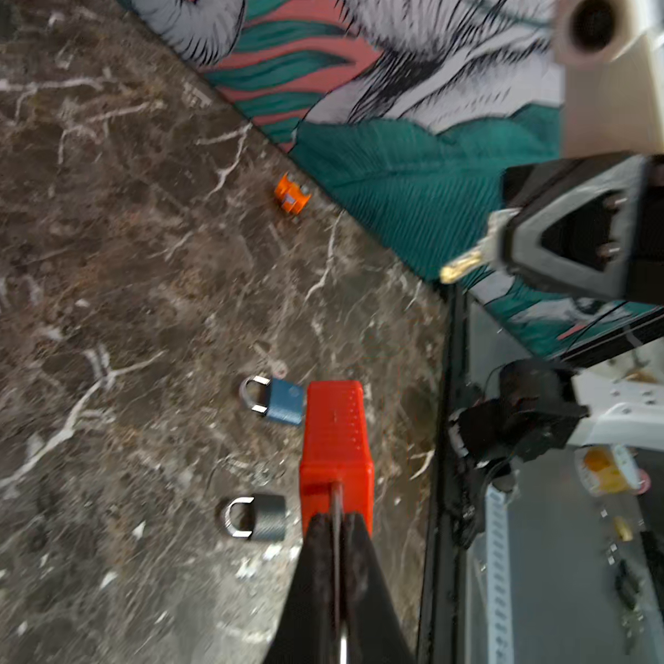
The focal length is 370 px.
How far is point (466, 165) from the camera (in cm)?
57.2
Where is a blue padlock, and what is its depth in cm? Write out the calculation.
Position in the image: (281, 402)
Endpoints: (267, 417), (277, 379)
Size in the image = √((277 - 267)² + (417 - 379)²) = 39 px
Physical size ≈ 3.4 cm
Depth = focal length · physical size / size in the image = 370 · 3.4 / 39 = 32.3 cm
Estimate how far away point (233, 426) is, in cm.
31.9
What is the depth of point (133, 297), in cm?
31.8
